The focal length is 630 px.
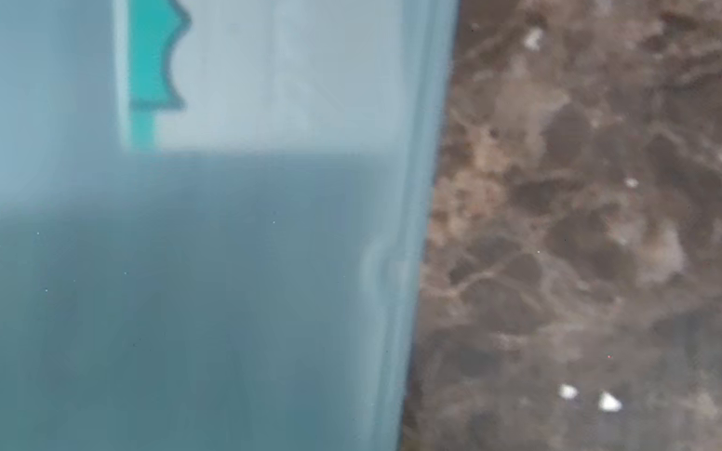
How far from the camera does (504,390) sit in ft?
0.416

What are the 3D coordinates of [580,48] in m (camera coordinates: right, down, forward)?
(0.034, -0.028, 0.121)

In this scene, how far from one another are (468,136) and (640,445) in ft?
0.204

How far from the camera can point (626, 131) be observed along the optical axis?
0.126 meters

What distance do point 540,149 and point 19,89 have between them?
0.287 ft

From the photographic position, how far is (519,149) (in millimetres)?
120

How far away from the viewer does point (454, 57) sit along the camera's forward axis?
0.114m

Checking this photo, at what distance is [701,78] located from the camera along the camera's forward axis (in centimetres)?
12.9

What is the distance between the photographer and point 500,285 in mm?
123

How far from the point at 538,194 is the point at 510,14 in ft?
0.096

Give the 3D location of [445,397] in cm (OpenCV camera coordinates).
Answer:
(1.3, 2.8, 12.3)

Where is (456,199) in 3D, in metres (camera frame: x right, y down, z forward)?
(0.015, -0.004, 0.118)

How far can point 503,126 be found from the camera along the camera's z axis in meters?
0.119

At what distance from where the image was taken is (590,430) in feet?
0.438

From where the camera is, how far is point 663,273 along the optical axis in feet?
0.436
